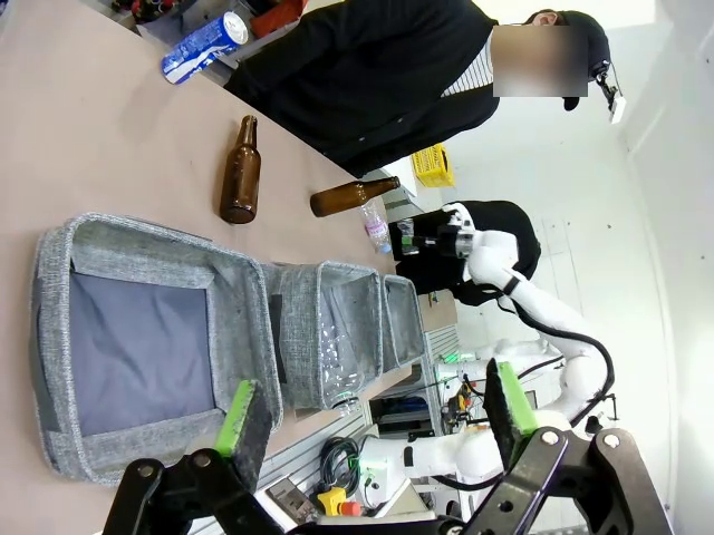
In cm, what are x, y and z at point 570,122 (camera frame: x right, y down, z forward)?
(172.3, -124.0, 282.7)

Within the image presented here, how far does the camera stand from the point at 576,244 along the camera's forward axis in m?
3.127

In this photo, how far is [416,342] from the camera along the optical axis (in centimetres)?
115.4

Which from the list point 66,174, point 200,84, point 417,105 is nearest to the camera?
point 66,174

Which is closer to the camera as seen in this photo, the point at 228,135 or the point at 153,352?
the point at 153,352

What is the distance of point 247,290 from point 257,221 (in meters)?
0.178

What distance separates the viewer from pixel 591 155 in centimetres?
301.4

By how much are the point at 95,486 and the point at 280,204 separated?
561 mm

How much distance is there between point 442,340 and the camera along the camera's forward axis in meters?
2.426

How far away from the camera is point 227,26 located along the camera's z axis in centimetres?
43.3

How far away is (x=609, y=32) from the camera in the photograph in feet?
5.595

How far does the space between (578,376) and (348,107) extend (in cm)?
84.6

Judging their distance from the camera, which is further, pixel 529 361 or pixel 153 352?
pixel 529 361

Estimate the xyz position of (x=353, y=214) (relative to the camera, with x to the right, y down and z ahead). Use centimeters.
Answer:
(-1.5, -15.6, 105.3)

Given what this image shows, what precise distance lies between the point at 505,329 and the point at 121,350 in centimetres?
339.8

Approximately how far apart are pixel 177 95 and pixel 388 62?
0.472 metres

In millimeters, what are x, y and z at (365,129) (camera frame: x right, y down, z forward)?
(15, -347, 931)

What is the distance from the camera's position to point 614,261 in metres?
2.973

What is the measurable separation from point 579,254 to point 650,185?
0.877 meters

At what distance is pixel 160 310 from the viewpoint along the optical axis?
1.390 feet

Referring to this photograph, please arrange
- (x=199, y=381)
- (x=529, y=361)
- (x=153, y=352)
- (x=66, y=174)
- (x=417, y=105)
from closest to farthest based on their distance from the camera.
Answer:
1. (x=66, y=174)
2. (x=153, y=352)
3. (x=199, y=381)
4. (x=417, y=105)
5. (x=529, y=361)

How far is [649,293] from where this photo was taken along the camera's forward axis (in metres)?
2.822

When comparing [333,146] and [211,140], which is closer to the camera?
[211,140]
